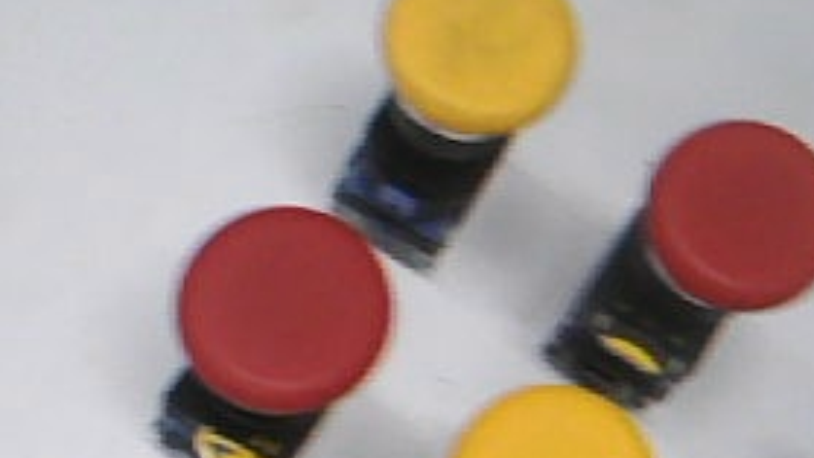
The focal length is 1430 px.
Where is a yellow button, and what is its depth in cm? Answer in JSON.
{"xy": [482, 30], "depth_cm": 26.5}
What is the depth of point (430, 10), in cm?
26.5
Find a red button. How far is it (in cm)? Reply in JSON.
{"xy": [287, 307], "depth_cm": 24.5}
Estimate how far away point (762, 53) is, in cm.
35.9
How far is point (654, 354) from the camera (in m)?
0.29
